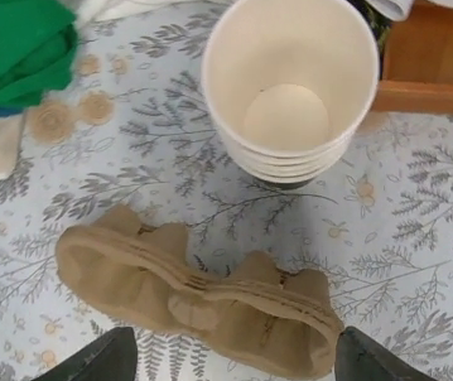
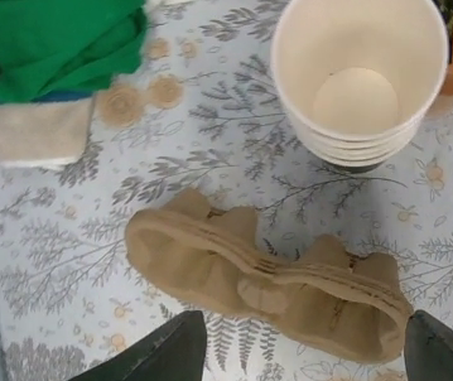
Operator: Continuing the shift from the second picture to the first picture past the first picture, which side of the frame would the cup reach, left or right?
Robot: Left.
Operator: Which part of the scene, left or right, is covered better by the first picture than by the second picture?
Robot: Right.
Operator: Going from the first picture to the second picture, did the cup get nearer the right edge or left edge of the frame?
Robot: Right edge.
